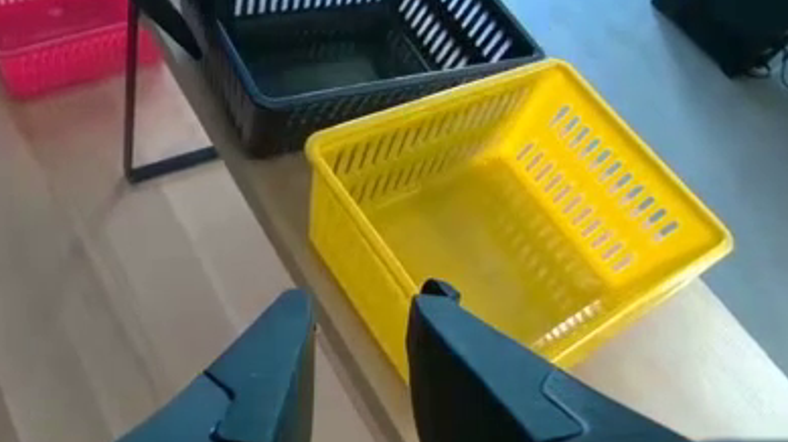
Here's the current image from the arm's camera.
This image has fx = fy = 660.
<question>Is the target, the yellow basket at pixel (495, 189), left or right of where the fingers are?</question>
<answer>right</answer>
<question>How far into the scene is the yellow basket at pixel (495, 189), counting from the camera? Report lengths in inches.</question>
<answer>~12.9 inches</answer>
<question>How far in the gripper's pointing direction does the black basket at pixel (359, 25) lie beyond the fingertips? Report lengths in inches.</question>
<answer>~13.0 inches</answer>
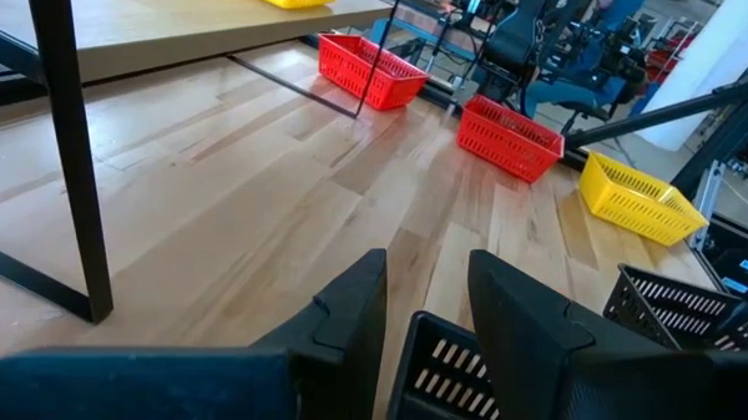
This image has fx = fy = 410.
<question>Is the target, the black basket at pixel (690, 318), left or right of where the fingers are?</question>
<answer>right</answer>
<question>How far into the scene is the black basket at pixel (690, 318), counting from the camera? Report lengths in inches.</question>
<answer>~15.4 inches</answer>
